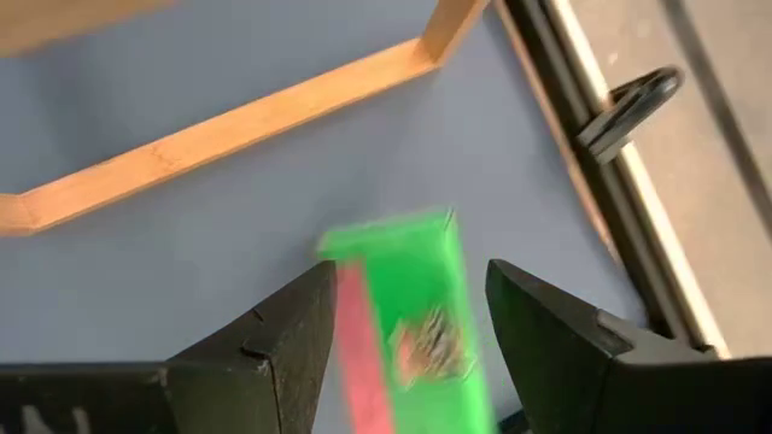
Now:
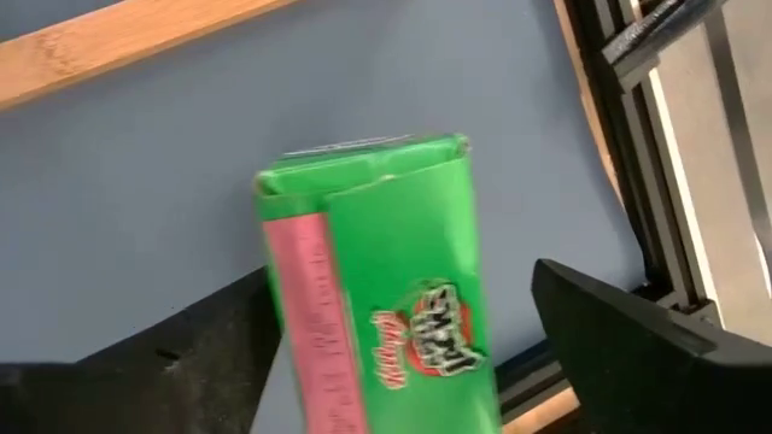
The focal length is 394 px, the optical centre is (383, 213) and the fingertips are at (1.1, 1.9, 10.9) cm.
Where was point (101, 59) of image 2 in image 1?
[195, 159]
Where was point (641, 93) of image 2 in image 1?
[616, 167]
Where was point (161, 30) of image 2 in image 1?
[236, 137]
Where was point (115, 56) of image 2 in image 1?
[204, 156]
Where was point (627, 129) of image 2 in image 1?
[609, 196]
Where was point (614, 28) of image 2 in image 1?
[588, 117]
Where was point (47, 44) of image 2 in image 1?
[158, 151]
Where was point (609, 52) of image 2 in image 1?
[585, 135]
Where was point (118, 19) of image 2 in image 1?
[206, 132]
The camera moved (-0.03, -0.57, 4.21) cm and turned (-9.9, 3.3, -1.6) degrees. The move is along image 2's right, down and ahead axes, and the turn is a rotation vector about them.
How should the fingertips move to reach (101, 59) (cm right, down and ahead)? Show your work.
Same point in image 1: (195, 159)
Lens distortion: small
Without the rotation = (195, 159) rotated by (9.9, -3.3, 1.6) degrees = (160, 78)
Disparity in x = 160 − 101 = 59 px
Pixels from centre = 160 − 383 = -223 px
Depth = (focal length × move right − pixels from centre × move ahead) ÷ disparity = (394 × (-0.03) − (-223) × 4.21) ÷ 59 = (-11.82 − (-938.83)) ÷ 59 = 927.01 ÷ 59 = 15.7 cm
Right of the camera ≈ -11.4 cm
Down from the camera ≈ -6.2 cm
From the fingertips = (right, down, depth) − fingertips = (-11.4, -6.2, 15.7) − (1.1, 1.9, 10.9) = (-12.5, -8.1, 4.8) cm
Between the fingers? no
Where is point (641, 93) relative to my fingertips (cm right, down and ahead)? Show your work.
Same point in image 1: (616, 167)
Lens distortion: small
Without the rotation = (616, 167) rotated by (9.9, -3.3, 1.6) degrees = (596, 105)
Disparity in x = 596 − 641 = -45 px
Pixels from centre = 596 − 383 = 213 px
Depth = (focal length × move right − pixels from centre × move ahead) ÷ disparity = (394 × (-0.03) − 213 × 4.21) ÷ (-45) = (-11.82 − 896.73) ÷ (-45) = -908.55 ÷ (-45) = 20.2 cm
Right of the camera ≈ 13.4 cm
Down from the camera ≈ -6.2 cm
From the fingertips = (right, down, depth) − fingertips = (13.4, -6.2, 20.2) − (1.1, 1.9, 10.9) = (12.3, -8.1, 9.3) cm
Between the fingers? no
